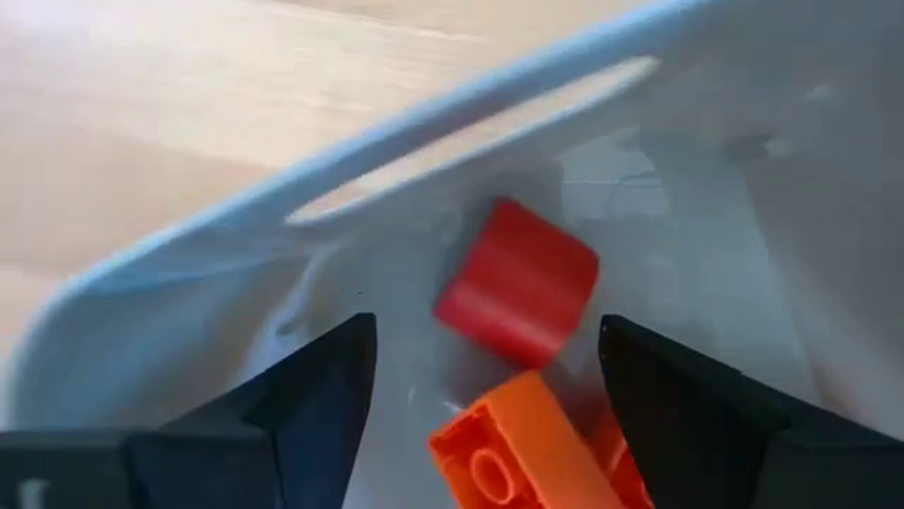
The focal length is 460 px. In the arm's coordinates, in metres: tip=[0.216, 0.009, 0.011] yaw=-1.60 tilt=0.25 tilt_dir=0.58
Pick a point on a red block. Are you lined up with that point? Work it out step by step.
Red block: pixel (516, 296)
Spot straight below the gripper: (495, 320)
Offset right in the picture: about 0.005 m
Offset up in the picture: about 0.007 m
Picture right, in the arm's axes = (cos(yaw), sin(yaw)) = (cos(-1.60), sin(-1.60)) = (-0.029, -1.000)
Picture up, in the arm's axes = (-sin(yaw), cos(yaw)) = (1.000, -0.029)
Move = offset right * picture right + offset up * picture up = 0.005 * (-0.029, -1.000) + 0.007 * (1.000, -0.029) = (0.007, -0.005) m
New position = tip + move = (0.216, 0.009) + (0.007, -0.005) = (0.223, 0.004) m
Length of the move = sqrt(0.007^2 + (-0.005)^2) = 0.009 m
Lined up (within 0.02 m)? 0.009 < 0.02, so yes
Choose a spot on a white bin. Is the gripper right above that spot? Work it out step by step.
White bin: pixel (721, 174)
Spot straight below the gripper: (495, 320)
Offset right in the picture: about 0.058 m
Offset up in the picture: about 0.038 m
Picture right, in the arm's axes = (cos(yaw), sin(yaw)) = (cos(-1.60), sin(-1.60)) = (-0.029, -1.000)
Picture up, in the arm's axes = (-sin(yaw), cos(yaw)) = (1.000, -0.029)
Move = offset right * picture right + offset up * picture up = 0.058 * (-0.029, -1.000) + 0.038 * (1.000, -0.029) = (0.036, -0.059) m
New position = tip + move = (0.216, 0.009) + (0.036, -0.059) = (0.252, -0.050) m
Length of the move = sqrt(0.036^2 + (-0.059)^2) = 0.069 m
Lined up (within 0.02 m)? 0.069 >= 0.02, so no
